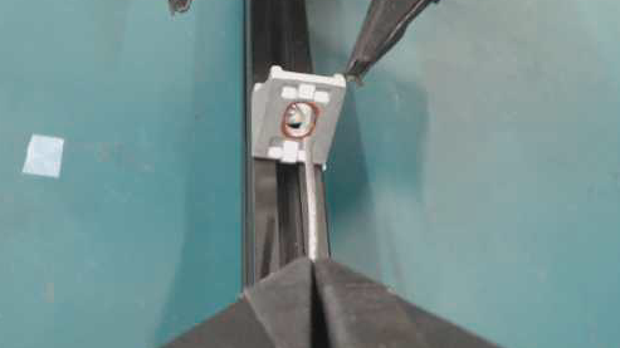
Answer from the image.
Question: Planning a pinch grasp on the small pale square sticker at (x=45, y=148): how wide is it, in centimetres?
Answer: about 1.1 cm

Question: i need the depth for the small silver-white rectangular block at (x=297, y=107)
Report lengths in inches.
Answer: about 8.1 in

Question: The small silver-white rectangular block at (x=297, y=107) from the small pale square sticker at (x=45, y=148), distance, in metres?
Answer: about 0.094 m

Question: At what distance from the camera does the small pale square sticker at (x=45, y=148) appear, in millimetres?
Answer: about 257 mm

